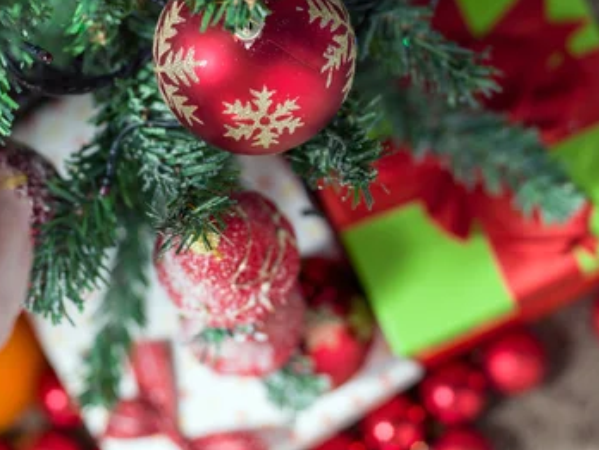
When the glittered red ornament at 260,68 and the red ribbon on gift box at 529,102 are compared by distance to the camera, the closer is the glittered red ornament.
